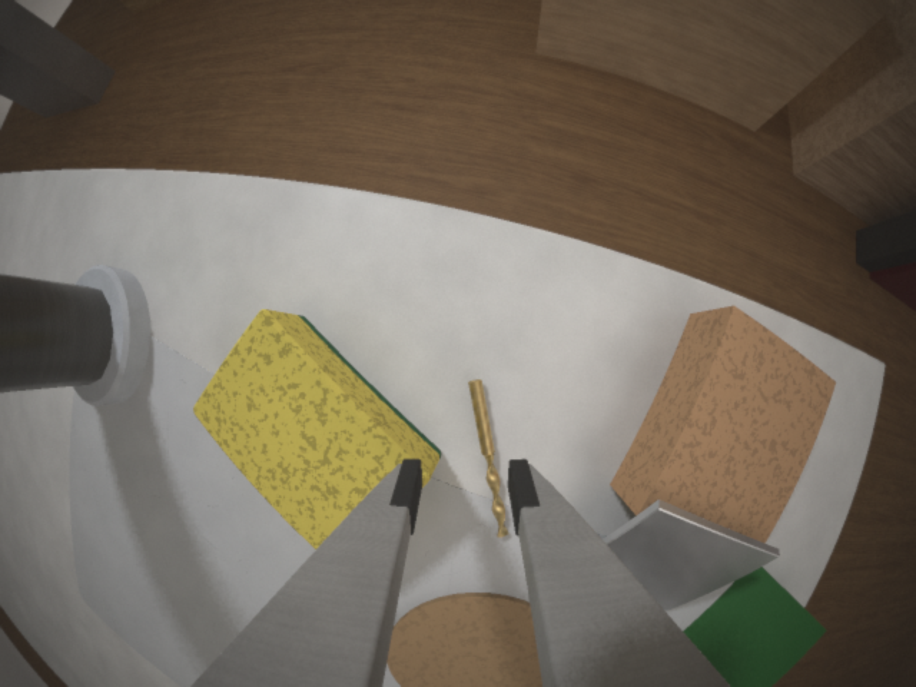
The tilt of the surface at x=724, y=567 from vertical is 52 degrees.
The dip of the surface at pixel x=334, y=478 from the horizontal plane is 0 degrees.
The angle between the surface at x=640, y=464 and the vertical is 0 degrees.
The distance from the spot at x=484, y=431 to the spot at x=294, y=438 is 78 mm.
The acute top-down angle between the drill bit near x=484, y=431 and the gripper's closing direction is 79 degrees.
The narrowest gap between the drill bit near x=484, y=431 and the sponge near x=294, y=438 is 17 mm.
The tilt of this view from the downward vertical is 5 degrees.
